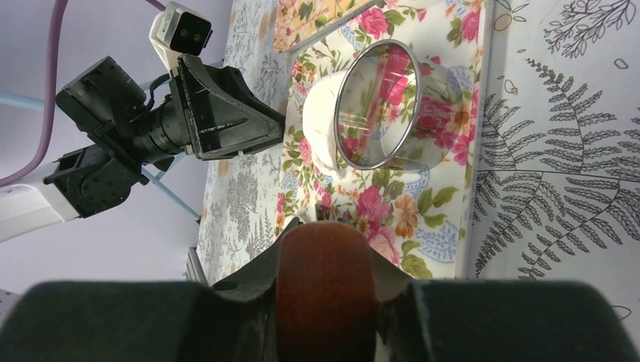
deeper object, the spot at column 365, row 184 vs the spot at column 306, row 92:
the spot at column 306, row 92
d(the spot at column 365, row 184, the spot at column 306, row 92):
14.0 centimeters
depth reading for the spot at column 495, row 90:
15.6 centimeters
line length the spot at column 495, row 90 to the spot at column 92, row 16:
78.1 centimeters
